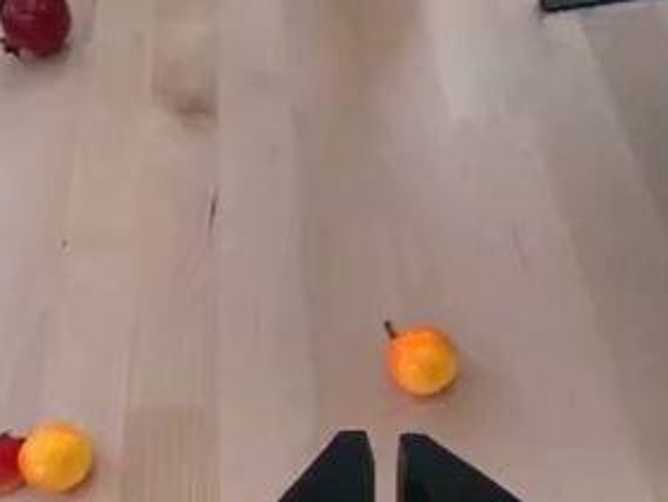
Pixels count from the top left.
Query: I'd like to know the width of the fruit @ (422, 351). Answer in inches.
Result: A gripper closing on the fruit @ (422, 351) needs an opening of about 1.2 inches.
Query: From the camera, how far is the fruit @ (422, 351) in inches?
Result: In this image, the depth of the fruit @ (422, 351) is roughly 13.6 inches.
